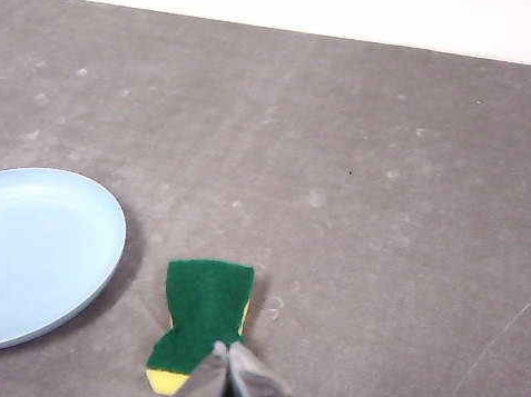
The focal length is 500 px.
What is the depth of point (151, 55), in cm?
67.4
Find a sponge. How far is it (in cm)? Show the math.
Position in the image: (206, 291)
Edge pixels: (171, 323), (241, 338)
Size in pixels = √((241 - 171)² + (338 - 323)²) = 72 px
Real size ≈ 5.1 cm
Distance = focal length × real size / size in pixels = 500 × 5.1 / 72 = 35.4 cm
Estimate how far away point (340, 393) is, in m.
0.346
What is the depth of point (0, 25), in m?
0.744
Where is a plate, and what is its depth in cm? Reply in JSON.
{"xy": [6, 254], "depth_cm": 43.0}
